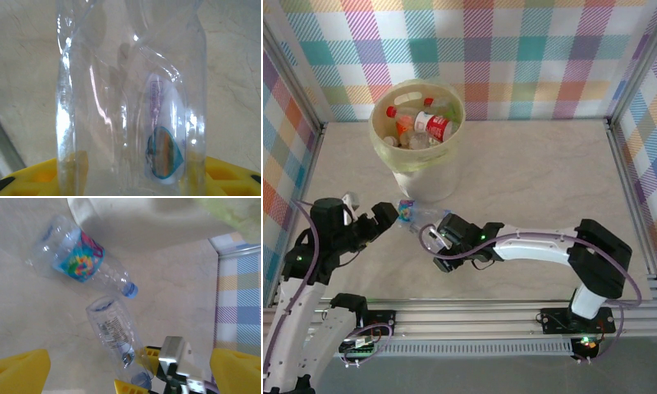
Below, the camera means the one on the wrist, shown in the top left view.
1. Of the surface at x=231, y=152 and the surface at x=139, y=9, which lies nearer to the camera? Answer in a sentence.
The surface at x=231, y=152 is nearer.
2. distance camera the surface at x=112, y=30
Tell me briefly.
Somewhere near 157mm.
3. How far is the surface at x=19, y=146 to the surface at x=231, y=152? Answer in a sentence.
It's about 205mm.
